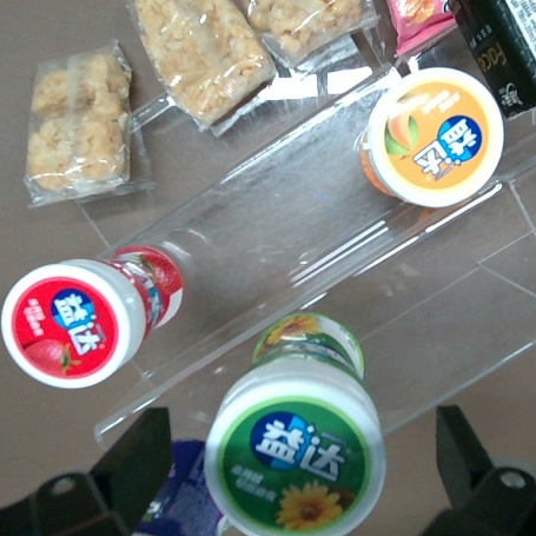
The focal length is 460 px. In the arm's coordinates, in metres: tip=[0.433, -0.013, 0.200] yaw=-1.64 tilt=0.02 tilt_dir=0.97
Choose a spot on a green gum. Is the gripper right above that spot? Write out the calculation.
Green gum: at (296, 450)
Where the gripper would land: (307, 411)
Offset right in the image ≈ -0.001 m
Offset up in the image ≈ -0.001 m
Image right, in the arm's axes = (cos(yaw), sin(yaw)) = (cos(-1.64), sin(-1.64)) = (-0.069, -0.998)
Image up, in the arm's axes = (-sin(yaw), cos(yaw)) = (0.998, -0.069)
Move = offset right × image right + offset up × image up = -0.001 × (-0.069, -0.998) + (-0.001) × (0.998, -0.069) = (-0.001, 0.001) m
Target = tip + move = (0.433, -0.013) + (-0.001, 0.001) = (0.432, -0.012) m
Distance to move = √((-0.001)² + 0.001²) = 0.001 m
Lined up (within 0.02 m)? 0.001 < 0.02, so yes
